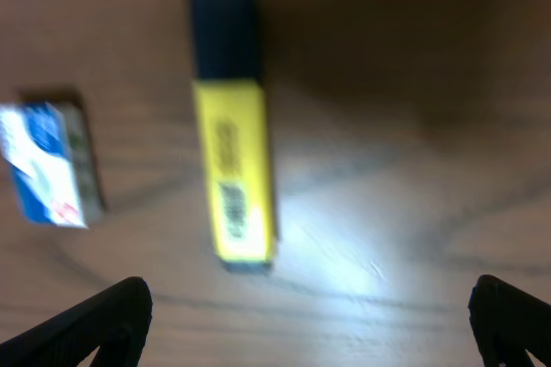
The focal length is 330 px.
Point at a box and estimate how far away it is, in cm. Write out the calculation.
Location: (39, 127)
Edge pixels: (33, 103), (64, 225)
Span in pixels = √((64 − 33)² + (225 − 103)²) = 126 px
Physical span ≈ 5.3 cm
Depth = focal length × physical span ÷ span in pixels = 330 × 5.3 ÷ 126 = 13.9 cm
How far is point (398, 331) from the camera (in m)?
0.17
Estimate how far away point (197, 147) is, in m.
0.15
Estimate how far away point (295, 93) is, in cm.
13.8
